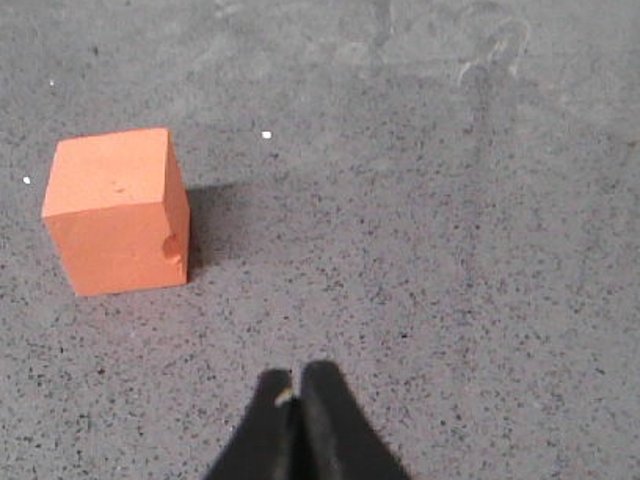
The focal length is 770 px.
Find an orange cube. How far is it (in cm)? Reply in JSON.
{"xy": [115, 201], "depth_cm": 37.1}
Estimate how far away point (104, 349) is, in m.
0.39
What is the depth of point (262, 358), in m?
0.37
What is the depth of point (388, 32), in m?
0.57
